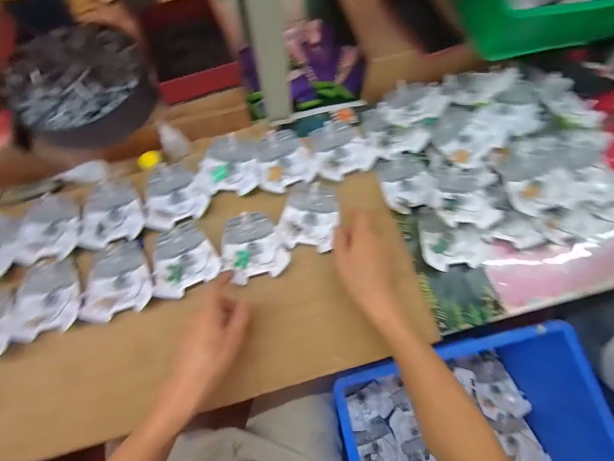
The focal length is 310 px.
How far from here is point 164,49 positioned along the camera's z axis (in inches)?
21.75

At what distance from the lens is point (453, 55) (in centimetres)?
53.4

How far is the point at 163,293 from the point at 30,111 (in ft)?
1.08

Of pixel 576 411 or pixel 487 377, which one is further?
pixel 487 377

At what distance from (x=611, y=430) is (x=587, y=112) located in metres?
0.52

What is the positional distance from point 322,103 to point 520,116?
34.5cm

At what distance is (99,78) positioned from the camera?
0.51 m

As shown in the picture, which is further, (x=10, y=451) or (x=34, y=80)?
(x=34, y=80)

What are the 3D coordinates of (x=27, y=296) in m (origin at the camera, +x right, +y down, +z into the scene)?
(-0.413, 0.098, 0.466)

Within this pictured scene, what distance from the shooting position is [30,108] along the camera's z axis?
0.47 m

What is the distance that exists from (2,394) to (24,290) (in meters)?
0.14

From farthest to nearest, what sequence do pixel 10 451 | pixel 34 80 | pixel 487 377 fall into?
pixel 487 377 > pixel 34 80 > pixel 10 451

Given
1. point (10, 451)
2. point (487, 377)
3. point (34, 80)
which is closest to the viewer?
point (10, 451)

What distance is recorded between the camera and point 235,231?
0.50 metres

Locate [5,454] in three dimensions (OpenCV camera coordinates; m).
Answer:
(-0.398, 0.295, 0.407)

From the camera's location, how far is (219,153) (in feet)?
1.75

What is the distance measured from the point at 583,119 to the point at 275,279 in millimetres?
601

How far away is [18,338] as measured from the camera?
1.442ft

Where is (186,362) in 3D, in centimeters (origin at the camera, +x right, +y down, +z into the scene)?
(-14.0, 15.5, 36.1)

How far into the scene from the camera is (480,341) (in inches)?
20.15

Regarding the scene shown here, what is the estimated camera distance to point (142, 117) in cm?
52.0

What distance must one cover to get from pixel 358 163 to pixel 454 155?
0.15 metres

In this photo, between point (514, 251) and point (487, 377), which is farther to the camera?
point (487, 377)
